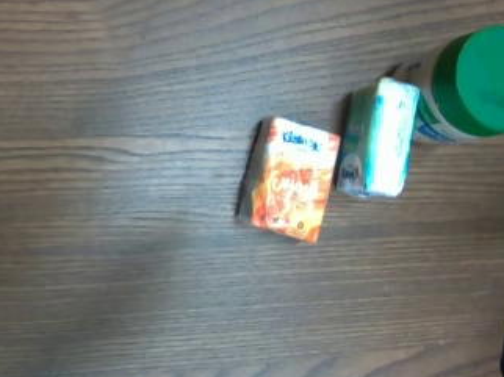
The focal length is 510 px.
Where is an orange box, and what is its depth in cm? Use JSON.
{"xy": [295, 154], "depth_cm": 33.7}
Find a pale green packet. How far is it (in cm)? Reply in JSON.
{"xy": [374, 154], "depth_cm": 32.4}
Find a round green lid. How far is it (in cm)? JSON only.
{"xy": [493, 82], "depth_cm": 30.1}
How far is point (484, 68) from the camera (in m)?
0.30
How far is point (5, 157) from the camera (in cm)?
33.7
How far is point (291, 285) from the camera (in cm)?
36.0
